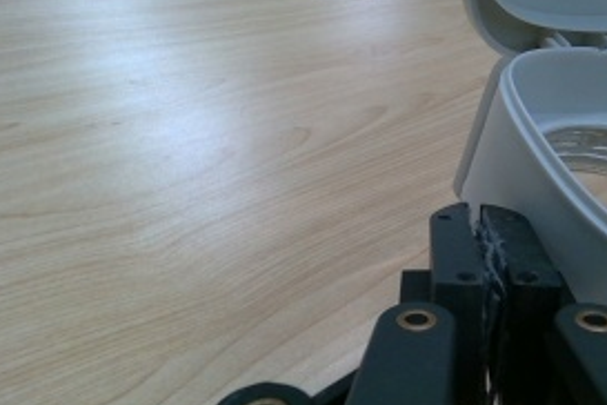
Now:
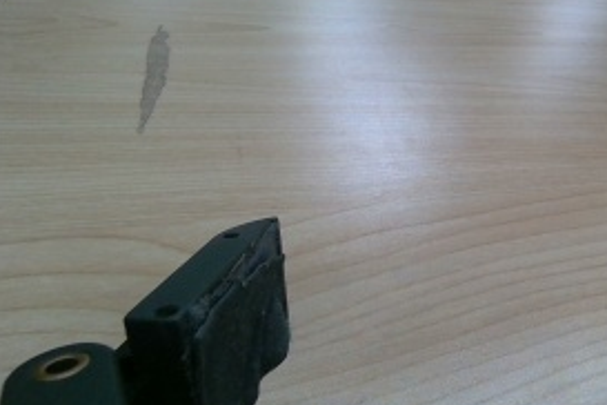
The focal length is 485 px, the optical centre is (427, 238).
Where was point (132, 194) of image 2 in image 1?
out of view
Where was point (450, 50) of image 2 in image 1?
out of view
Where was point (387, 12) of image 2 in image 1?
out of view
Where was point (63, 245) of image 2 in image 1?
out of view
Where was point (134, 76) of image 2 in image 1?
out of view
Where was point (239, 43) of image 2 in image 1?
out of view
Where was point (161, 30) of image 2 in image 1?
out of view
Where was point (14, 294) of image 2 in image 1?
out of view
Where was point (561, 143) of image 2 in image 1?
out of view
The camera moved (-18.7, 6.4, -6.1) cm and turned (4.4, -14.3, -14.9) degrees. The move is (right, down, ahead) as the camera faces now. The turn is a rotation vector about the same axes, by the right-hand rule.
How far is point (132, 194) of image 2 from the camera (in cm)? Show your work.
Same point in image 1: out of view, so can't triangulate
Depth ≈ 15.9 cm
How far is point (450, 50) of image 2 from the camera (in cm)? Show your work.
Same point in image 1: out of view, so can't triangulate
Depth ≈ 27.8 cm
